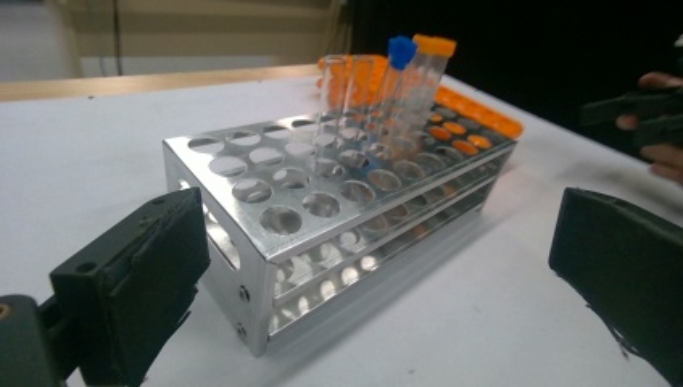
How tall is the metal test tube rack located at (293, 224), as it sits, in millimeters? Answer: approximately 74mm
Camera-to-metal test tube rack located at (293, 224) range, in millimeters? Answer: approximately 154mm
